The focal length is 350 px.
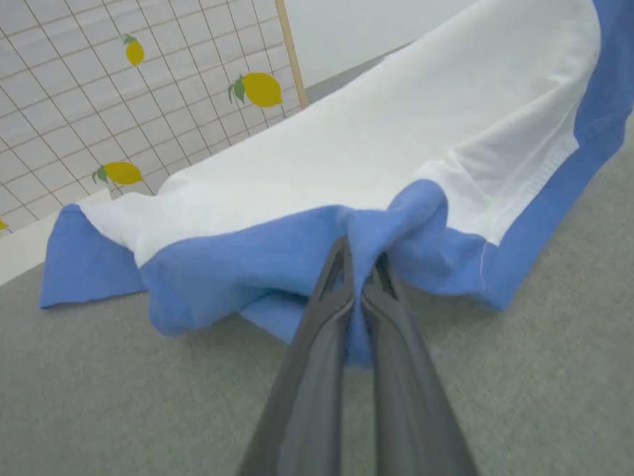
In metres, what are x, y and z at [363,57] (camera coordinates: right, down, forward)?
(0.145, -0.572, 1.060)

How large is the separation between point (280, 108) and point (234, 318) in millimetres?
729

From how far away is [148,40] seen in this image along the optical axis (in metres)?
0.615

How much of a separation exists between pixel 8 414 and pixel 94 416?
0.174 ft

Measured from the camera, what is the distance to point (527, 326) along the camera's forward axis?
15.8 cm

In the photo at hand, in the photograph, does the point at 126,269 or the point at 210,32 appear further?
the point at 210,32

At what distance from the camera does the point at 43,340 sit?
0.701 feet

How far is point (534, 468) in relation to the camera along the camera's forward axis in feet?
0.408

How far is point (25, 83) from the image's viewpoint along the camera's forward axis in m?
0.562

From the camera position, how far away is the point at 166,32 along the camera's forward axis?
62.1cm

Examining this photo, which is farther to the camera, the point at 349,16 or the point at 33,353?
the point at 349,16

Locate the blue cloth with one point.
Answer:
(357, 228)

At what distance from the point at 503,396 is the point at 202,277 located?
5.22 inches

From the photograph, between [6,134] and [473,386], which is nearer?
[473,386]

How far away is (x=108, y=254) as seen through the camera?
239 millimetres

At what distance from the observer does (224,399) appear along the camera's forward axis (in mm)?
164

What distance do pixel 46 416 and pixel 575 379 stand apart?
0.811ft

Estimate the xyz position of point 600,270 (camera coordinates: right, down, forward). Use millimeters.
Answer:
(149, 17, 169)
